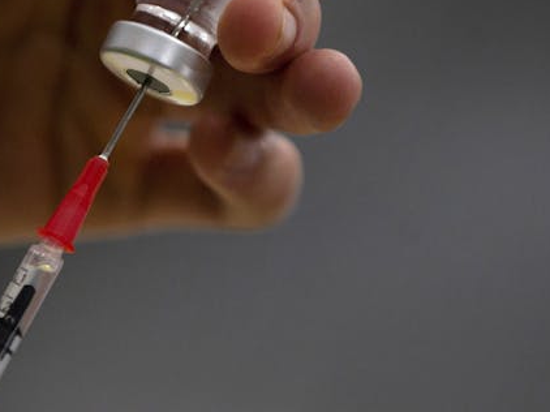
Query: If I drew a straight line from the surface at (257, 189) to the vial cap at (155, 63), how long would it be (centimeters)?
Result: approx. 7.0 cm
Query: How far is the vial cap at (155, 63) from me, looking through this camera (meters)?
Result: approx. 0.220 m
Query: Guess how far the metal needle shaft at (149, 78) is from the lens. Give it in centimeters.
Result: approx. 23.1 cm
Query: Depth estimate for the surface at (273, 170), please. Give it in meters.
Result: approx. 0.281 m
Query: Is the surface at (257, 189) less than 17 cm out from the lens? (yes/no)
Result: no
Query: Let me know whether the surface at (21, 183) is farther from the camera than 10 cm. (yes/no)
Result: yes
